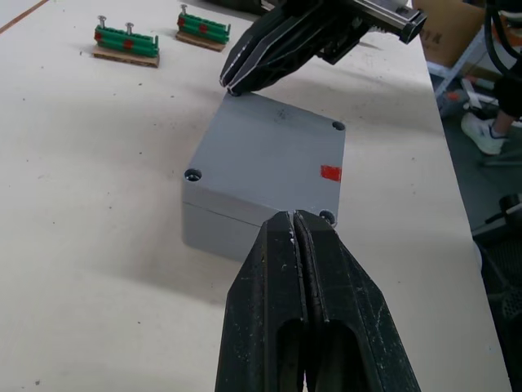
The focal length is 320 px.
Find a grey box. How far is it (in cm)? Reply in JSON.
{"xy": [267, 158], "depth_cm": 15.7}
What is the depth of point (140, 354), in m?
0.145
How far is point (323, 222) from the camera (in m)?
0.084
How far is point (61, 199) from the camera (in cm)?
18.0
